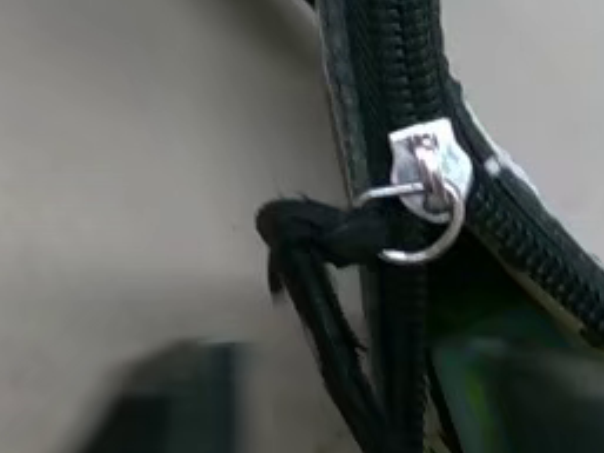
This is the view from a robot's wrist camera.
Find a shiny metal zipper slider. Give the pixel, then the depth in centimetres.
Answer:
column 426, row 177, 12cm
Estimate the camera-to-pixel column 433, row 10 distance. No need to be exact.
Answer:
It's 13cm away.
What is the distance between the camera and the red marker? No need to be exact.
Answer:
There isn't a red marker in this view.
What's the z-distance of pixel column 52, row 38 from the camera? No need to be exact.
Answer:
It's 21cm away.
